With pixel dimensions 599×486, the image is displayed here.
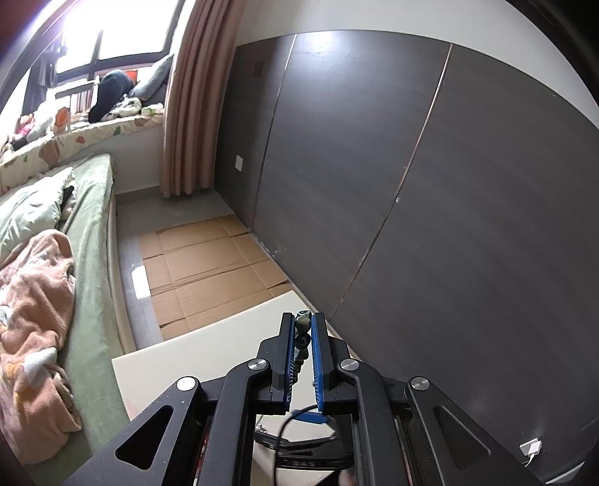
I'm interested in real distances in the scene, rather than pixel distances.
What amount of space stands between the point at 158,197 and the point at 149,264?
0.726 meters

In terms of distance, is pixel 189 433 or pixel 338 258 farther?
pixel 338 258

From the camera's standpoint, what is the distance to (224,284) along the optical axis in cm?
106.8

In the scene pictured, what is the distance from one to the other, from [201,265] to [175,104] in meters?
1.027

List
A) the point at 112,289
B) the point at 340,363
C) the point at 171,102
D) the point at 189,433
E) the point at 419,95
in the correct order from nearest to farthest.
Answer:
the point at 189,433 < the point at 340,363 < the point at 419,95 < the point at 112,289 < the point at 171,102

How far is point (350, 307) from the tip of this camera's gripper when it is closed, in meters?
0.822

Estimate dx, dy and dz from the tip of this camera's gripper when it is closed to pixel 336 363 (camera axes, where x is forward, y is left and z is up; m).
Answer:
(-0.053, -0.013, -0.003)

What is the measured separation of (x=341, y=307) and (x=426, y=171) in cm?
63.5

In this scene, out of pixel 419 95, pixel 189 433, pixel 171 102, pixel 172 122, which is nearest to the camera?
pixel 189 433

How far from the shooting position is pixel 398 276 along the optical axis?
0.703 m

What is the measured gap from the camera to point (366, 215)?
744 millimetres

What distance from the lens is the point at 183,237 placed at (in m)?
1.240

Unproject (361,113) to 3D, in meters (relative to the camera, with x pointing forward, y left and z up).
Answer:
(0.631, -0.200, 0.482)

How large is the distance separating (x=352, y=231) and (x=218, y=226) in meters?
0.924

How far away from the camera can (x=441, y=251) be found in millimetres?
567

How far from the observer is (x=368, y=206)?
0.727m

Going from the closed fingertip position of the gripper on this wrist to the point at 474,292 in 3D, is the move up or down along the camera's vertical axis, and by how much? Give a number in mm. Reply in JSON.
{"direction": "down", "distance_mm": 57}

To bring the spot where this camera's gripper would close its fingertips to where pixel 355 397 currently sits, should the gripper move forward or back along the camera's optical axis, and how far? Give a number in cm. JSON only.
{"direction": "back", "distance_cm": 6.7}

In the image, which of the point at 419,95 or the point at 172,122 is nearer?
the point at 419,95

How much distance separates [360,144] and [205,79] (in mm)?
1170

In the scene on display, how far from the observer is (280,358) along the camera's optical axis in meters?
0.080

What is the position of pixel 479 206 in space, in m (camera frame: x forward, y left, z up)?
(0.448, -0.454, 0.137)

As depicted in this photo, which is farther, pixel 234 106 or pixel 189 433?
pixel 234 106

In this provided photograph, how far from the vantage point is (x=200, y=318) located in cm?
89.5

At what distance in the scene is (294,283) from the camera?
3.858ft

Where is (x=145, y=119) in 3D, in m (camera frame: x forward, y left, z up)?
(1.056, 1.030, 0.932)

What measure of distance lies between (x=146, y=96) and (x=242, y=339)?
1.783 m
